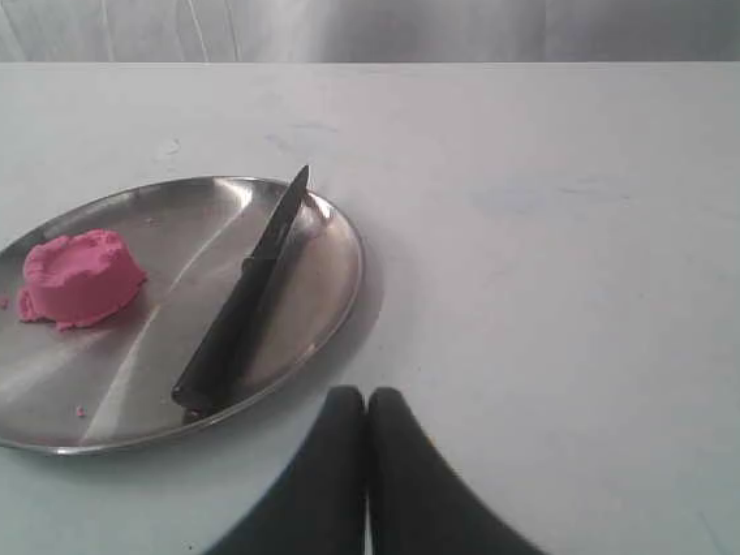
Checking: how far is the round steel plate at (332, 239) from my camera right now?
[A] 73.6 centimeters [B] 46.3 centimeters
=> [B]
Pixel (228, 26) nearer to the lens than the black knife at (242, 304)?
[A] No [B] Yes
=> [A]
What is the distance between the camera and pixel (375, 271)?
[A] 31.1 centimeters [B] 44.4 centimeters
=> [B]
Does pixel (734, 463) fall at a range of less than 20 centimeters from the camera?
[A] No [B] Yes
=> [A]
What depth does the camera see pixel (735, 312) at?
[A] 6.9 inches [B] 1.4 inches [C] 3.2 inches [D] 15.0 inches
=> [D]
